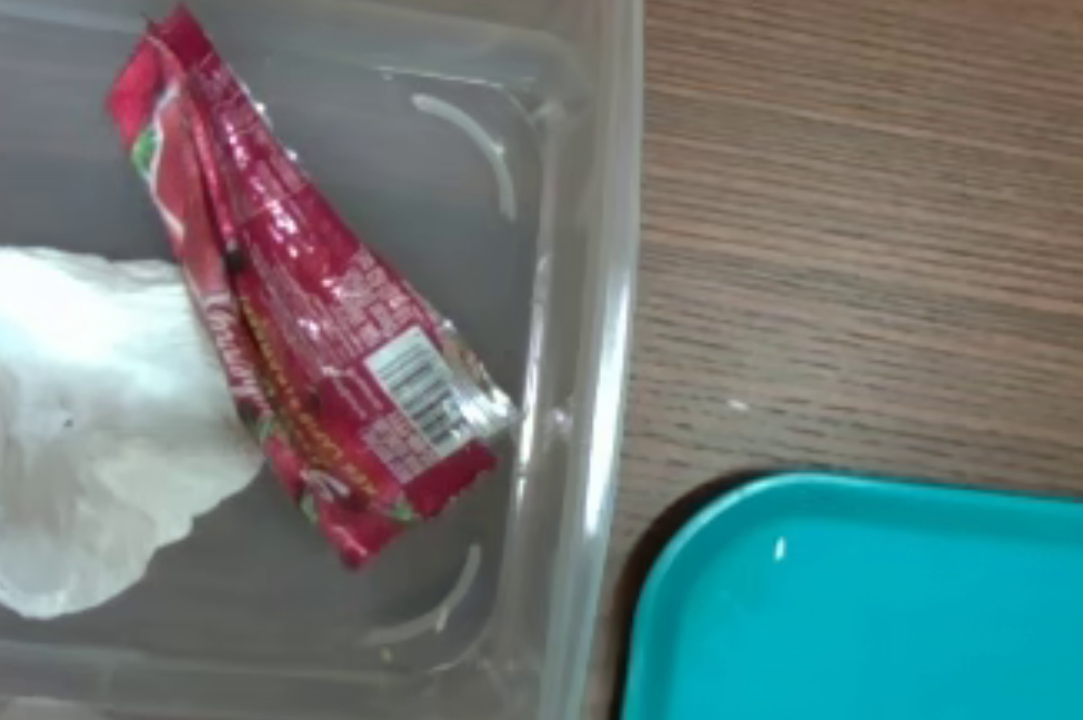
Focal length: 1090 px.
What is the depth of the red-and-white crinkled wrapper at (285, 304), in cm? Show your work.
True size ~ 13.3 cm
Endpoints: (112, 91), (446, 502)
Apparent size = sqrt((446 - 112)**2 + (502 - 91)**2) = 530 px
Depth = focal length * true size / apparent size = 1090 * 13.3 / 530 = 27.4 cm
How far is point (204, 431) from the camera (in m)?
0.271
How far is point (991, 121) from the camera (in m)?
0.315
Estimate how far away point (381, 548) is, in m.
0.276
